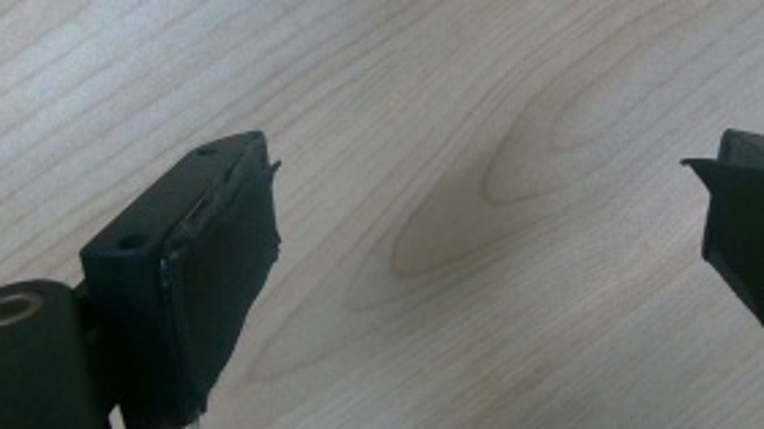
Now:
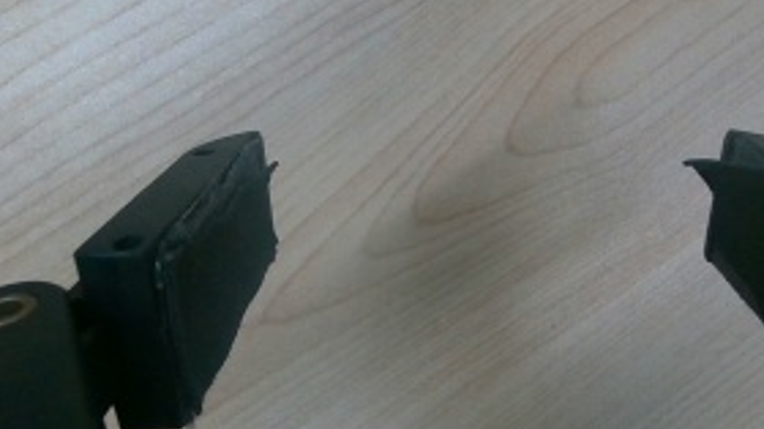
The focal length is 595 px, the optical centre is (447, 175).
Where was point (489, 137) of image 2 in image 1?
[464, 187]
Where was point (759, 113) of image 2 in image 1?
hidden
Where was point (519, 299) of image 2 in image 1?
[501, 346]
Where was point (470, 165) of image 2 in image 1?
[446, 216]
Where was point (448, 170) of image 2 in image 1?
[425, 222]
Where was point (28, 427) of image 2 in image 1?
on the gripper
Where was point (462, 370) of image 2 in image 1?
[447, 418]
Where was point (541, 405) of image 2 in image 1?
out of view
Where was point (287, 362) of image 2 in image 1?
[275, 418]
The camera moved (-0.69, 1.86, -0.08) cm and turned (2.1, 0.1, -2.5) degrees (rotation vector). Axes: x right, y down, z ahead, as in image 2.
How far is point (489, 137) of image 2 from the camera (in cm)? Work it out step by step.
Match in image 1: (464, 187)
Lens distortion: small
Without the rotation = (464, 187) rotated by (-2.1, -0.1, 2.5) degrees = (462, 210)
Disparity in y = 210 - 137 = 73 px
Pixels from centre = 210 - 175 = 35 px
Depth = (focal length * move down - pixels from centre * move ahead) / disparity = (595 * 1.86 - 35 * (-0.08)) / 73 = (1106.7 - (-2.8)) / 73 = 1109.5 / 73 = 15.2 cm
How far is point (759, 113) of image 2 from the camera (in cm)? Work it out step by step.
Match in image 1: hidden, so can't triangulate
Depth ~ 15.6 cm
